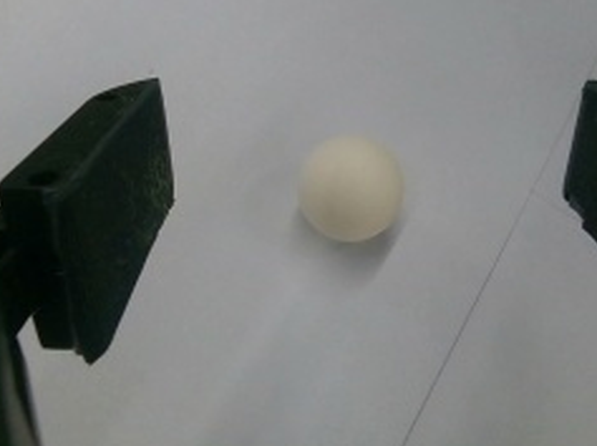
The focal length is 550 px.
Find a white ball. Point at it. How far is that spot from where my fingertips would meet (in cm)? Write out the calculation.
Where the fingertips would meet: pixel (358, 137), depth: about 10.8 cm
White ball: pixel (351, 187), depth: about 19.0 cm
Ahead = object depth - fingertip depth = 19.0 - 10.8 = 8.2 cm
Right of the fingertips: about 0.1 cm
Down from the fingertips: about 1.4 cm
Straight-line distance = sqrt(ahead^2 + right^2 + down^2) = sqrt(8.2^2 + 0.1^2 + 1.4^2) = 8.3 cm
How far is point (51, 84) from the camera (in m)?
0.235
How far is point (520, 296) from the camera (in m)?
0.217
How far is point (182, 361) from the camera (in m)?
0.183
